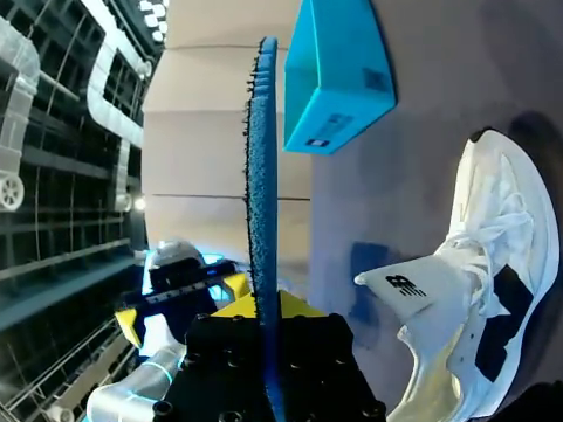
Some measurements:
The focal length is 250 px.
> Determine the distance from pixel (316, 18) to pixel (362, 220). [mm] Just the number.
417
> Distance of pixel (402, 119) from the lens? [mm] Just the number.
350
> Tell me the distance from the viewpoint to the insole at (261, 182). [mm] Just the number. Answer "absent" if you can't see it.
71
